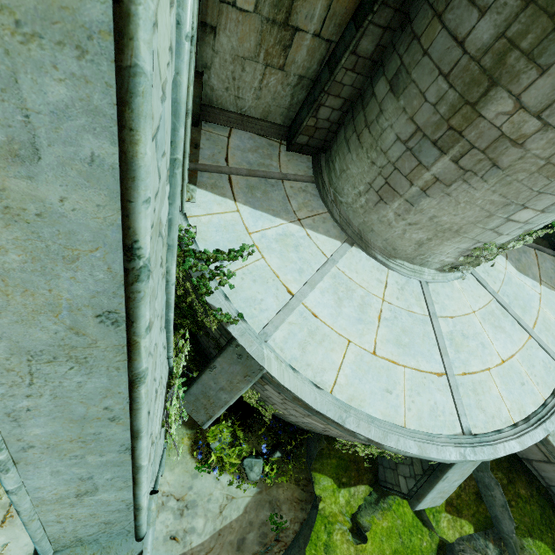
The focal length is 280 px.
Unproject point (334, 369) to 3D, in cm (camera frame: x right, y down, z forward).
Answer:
(118, 190, 583)

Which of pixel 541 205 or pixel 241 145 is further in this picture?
pixel 241 145

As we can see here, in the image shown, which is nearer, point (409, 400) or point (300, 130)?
point (409, 400)

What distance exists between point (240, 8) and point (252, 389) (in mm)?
8482

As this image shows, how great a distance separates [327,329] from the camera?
6.16m

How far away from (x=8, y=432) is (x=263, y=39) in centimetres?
781

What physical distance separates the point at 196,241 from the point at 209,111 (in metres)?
3.94

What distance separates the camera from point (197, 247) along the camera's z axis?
592 centimetres

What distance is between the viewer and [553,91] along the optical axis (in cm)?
393

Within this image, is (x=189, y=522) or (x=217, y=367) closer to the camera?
(x=217, y=367)

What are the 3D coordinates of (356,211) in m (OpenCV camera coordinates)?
(2.05, -1.71, 7.24)

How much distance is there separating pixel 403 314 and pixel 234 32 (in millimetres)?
7499

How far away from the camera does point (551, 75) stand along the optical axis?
3.85 meters

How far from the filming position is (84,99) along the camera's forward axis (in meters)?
0.83

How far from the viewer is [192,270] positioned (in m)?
5.41

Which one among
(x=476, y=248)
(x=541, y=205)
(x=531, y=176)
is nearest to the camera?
(x=531, y=176)

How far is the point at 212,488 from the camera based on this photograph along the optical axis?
7.55m

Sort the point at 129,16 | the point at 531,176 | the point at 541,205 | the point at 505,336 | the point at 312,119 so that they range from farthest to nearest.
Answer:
the point at 505,336
the point at 312,119
the point at 541,205
the point at 531,176
the point at 129,16

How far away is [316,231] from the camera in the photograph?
722cm

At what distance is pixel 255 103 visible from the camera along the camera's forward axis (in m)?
7.53

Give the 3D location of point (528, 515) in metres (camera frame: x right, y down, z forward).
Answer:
(6.34, 6.03, 7.12)

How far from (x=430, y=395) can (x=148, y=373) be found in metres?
6.61

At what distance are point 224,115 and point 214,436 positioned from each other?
27.7 feet
